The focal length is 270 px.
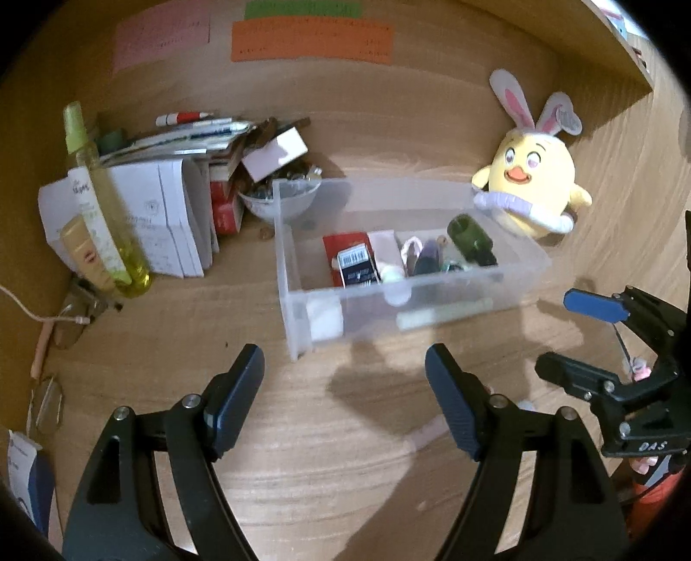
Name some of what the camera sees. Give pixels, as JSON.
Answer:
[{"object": "clear plastic box", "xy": [389, 302]}]

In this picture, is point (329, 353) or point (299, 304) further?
point (329, 353)

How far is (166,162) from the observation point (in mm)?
168

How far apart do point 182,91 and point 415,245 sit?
0.363 m

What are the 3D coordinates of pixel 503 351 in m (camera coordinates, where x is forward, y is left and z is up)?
(0.220, -0.155, -0.071)

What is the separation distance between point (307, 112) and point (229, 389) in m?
0.344

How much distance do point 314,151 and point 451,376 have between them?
34.7cm

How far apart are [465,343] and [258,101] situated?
0.372m

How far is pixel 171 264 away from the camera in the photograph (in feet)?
0.792

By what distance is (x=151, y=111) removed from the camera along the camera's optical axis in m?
0.234

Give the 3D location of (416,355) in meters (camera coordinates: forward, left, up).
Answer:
(0.216, -0.061, -0.066)

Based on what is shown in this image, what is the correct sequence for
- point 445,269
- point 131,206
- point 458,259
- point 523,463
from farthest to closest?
point 458,259 > point 445,269 > point 131,206 > point 523,463

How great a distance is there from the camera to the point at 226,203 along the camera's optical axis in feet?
0.877

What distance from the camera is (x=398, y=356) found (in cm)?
21.5

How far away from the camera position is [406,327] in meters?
0.224

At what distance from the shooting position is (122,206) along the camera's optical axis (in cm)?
18.5

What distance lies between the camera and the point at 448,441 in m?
0.161

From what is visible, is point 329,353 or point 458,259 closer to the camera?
point 329,353
